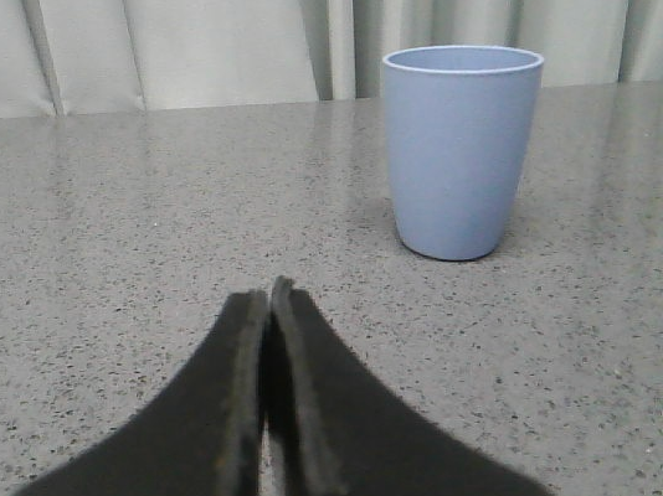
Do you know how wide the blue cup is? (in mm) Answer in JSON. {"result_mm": 66}
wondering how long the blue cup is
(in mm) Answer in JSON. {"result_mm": 120}
